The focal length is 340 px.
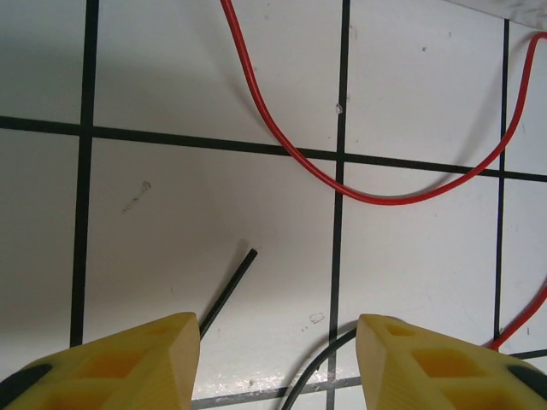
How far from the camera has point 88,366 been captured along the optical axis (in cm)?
6.6

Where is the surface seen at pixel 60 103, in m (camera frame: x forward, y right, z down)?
(0.113, -0.071, -0.035)

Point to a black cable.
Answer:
(227,290)

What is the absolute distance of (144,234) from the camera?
12.2 cm

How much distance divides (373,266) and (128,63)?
129 mm

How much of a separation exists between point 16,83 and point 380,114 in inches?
5.55

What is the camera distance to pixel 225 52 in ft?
0.431

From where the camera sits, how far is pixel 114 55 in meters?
0.118

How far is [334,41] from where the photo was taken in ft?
0.482

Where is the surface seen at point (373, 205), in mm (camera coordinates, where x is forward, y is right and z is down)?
(154, 46, -1)

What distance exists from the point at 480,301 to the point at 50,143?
20.7 centimetres

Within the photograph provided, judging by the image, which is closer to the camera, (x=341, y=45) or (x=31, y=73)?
(x=31, y=73)

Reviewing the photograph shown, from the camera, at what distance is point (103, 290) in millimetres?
118

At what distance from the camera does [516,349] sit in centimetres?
18.5

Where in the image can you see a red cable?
[385,202]

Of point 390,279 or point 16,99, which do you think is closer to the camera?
point 16,99

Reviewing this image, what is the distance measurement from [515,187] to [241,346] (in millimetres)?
168

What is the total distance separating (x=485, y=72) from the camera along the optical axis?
6.94 inches
